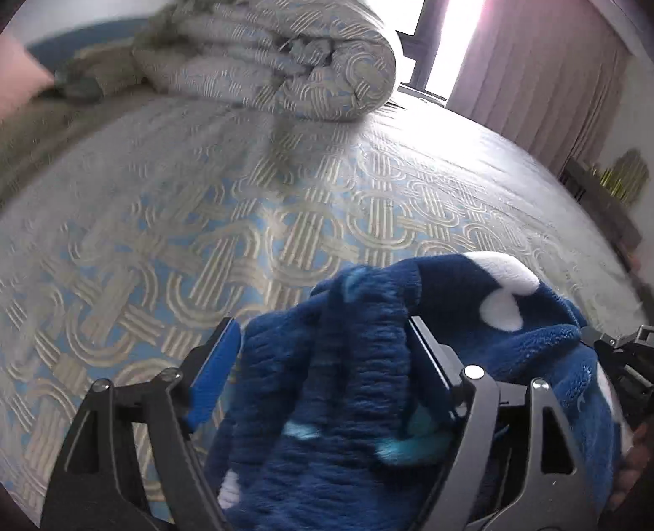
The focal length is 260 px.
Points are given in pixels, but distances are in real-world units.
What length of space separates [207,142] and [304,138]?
14.3 cm

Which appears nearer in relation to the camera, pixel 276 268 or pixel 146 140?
pixel 276 268

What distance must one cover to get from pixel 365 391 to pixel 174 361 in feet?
0.355

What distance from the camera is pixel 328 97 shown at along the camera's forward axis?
1.273ft

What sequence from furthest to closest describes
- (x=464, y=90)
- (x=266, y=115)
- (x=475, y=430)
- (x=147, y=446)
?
(x=464, y=90) → (x=266, y=115) → (x=147, y=446) → (x=475, y=430)

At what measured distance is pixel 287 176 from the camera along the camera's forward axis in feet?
0.896

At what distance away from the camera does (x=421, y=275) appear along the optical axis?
0.448ft

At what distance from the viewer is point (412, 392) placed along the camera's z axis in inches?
3.47

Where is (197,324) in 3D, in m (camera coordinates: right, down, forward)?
(-0.079, 0.037, 0.142)

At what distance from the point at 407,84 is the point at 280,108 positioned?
1.717 metres

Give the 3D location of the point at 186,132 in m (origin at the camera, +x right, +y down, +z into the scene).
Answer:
(-0.211, -0.201, 0.310)

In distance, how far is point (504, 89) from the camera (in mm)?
1169

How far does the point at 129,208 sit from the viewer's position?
7.39 inches

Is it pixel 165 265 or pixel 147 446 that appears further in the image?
pixel 165 265

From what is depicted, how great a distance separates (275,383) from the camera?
0.102 m

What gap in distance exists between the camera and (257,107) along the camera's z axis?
0.420 metres

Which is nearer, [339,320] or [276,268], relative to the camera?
[339,320]

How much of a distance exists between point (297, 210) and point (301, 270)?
0.242 ft

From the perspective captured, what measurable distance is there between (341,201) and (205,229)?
0.140m

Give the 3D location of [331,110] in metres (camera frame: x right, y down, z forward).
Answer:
(0.010, -0.271, 0.398)

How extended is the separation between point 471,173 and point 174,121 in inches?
22.87

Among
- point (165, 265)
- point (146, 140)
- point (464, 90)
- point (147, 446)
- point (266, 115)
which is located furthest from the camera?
point (464, 90)

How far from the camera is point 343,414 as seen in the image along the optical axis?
0.084 meters
